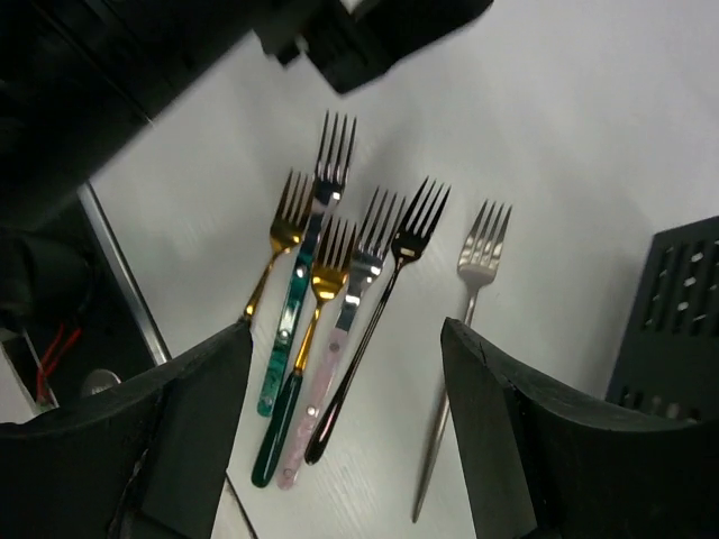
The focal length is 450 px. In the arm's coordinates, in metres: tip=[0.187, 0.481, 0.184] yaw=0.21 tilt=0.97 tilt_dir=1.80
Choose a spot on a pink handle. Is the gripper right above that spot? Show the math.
Pink handle: at (338, 337)
Where the gripper would land: (361, 323)
Error right in the picture ≈ -0.015 m
Error up in the picture ≈ -0.009 m
Picture right, in the arm's axes = (cos(yaw), sin(yaw)) = (cos(0.21), sin(0.21)) = (0.978, 0.208)
Picture up, in the arm's axes = (-sin(yaw), cos(yaw)) = (-0.208, 0.978)
Move = error right * picture right + error up * picture up = -0.015 * (0.978, 0.208) + (-0.009) * (-0.208, 0.978) = (-0.013, -0.012) m
Target = tip + move = (0.187, 0.481) + (-0.013, -0.012) = (0.174, 0.469) m
Distance to move = sqrt((-0.013)^2 + (-0.012)^2) = 0.018 m
Lined up (within 0.02 m)? 0.018 < 0.02, so yes
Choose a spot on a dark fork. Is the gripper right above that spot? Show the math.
Dark fork: at (418, 225)
Where the gripper would land: (361, 323)
Error right in the picture ≈ 0.041 m
Error up in the picture ≈ 0.068 m
Picture right, in the arm's axes = (cos(yaw), sin(yaw)) = (cos(0.21), sin(0.21)) = (0.978, 0.208)
Picture up, in the arm's axes = (-sin(yaw), cos(yaw)) = (-0.208, 0.978)
Move = error right * picture right + error up * picture up = 0.041 * (0.978, 0.208) + 0.068 * (-0.208, 0.978) = (0.026, 0.075) m
Target = tip + move = (0.187, 0.481) + (0.026, 0.075) = (0.213, 0.556) m
Distance to move = sqrt(0.026^2 + 0.075^2) = 0.079 m
Lined up (within 0.02 m)? 0.079 >= 0.02, so no
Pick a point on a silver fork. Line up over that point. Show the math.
Silver fork: at (478, 263)
Where the gripper would land: (361, 323)
Error right in the picture ≈ 0.082 m
Error up in the picture ≈ 0.041 m
Picture right, in the arm's axes = (cos(yaw), sin(yaw)) = (cos(0.21), sin(0.21)) = (0.978, 0.208)
Picture up, in the arm's axes = (-sin(yaw), cos(yaw)) = (-0.208, 0.978)
Move = error right * picture right + error up * picture up = 0.082 * (0.978, 0.208) + 0.041 * (-0.208, 0.978) = (0.072, 0.057) m
Target = tip + move = (0.187, 0.481) + (0.072, 0.057) = (0.259, 0.538) m
Distance to move = sqrt(0.072^2 + 0.057^2) = 0.092 m
Lined up already (within 0.02 m)? 0.092 >= 0.02, so no
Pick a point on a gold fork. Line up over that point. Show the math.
Gold fork: at (290, 219)
Where the gripper would land: (361, 323)
Error right in the picture ≈ -0.048 m
Error up in the picture ≈ 0.073 m
Picture right, in the arm's axes = (cos(yaw), sin(yaw)) = (cos(0.21), sin(0.21)) = (0.978, 0.208)
Picture up, in the arm's axes = (-sin(yaw), cos(yaw)) = (-0.208, 0.978)
Move = error right * picture right + error up * picture up = -0.048 * (0.978, 0.208) + 0.073 * (-0.208, 0.978) = (-0.062, 0.061) m
Target = tip + move = (0.187, 0.481) + (-0.062, 0.061) = (0.125, 0.542) m
Distance to move = sqrt((-0.062)^2 + 0.061^2) = 0.087 m
Lined up already (within 0.02 m)? 0.087 >= 0.02, so no
